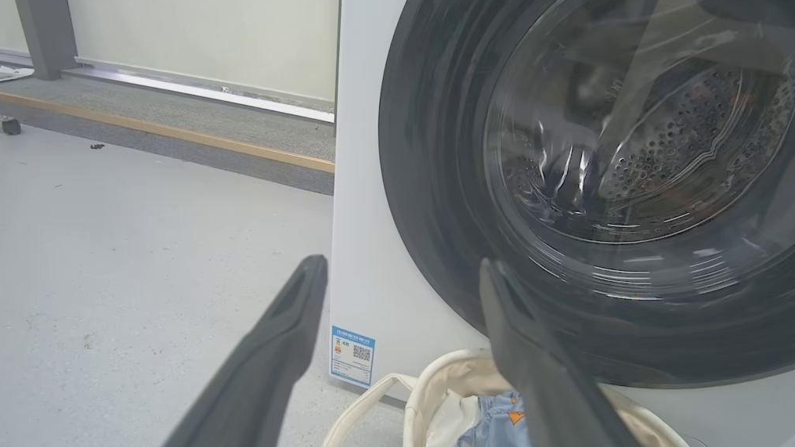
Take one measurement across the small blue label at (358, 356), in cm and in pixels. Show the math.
Real size ~ 6.2 cm
Opposite edges: (331, 354), (373, 358)
Size in the image = sqrt((373 - 331)**2 + (358 - 354)**2) = 42 px
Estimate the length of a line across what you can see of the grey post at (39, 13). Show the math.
Real size ~ 15.6 cm
Opposite edges: (20, 18), (68, 7)
Size in the image = sqrt((68 - 20)**2 + (18 - 7)**2) = 49 px
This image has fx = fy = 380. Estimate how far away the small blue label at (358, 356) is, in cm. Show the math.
Distance from the camera = focal length * real size / size in the image = 380 * 6.2 / 42 = 56.1 cm
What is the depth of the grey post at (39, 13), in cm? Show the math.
Distance from the camera = focal length * real size / size in the image = 380 * 15.6 / 49 = 121.0 cm
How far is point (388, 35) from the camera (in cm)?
32.3
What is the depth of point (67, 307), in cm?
64.0
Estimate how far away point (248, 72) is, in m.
1.284
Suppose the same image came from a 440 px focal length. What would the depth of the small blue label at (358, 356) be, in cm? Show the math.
Distance from the camera = focal length * real size / size in the image = 440 * 6.2 / 42 = 65.0 cm
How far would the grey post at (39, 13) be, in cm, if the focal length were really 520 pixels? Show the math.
Distance from the camera = focal length * real size / size in the image = 520 * 15.6 / 49 = 165.6 cm
